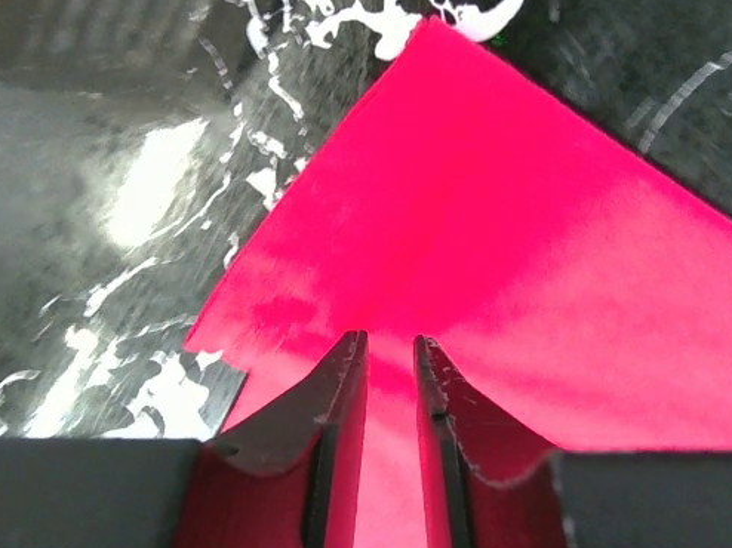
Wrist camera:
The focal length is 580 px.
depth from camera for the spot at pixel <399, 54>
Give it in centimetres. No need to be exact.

Somewhere near 12 centimetres.

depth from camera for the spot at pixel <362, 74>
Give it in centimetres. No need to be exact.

Somewhere near 13 centimetres.

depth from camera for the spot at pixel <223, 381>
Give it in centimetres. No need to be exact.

Somewhere near 17 centimetres.

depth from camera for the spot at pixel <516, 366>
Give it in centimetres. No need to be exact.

Somewhere near 16 centimetres.

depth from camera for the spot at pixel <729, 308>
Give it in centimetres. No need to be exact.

Somewhere near 15 centimetres.

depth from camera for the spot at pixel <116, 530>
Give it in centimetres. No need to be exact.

Somewhere near 3 centimetres.

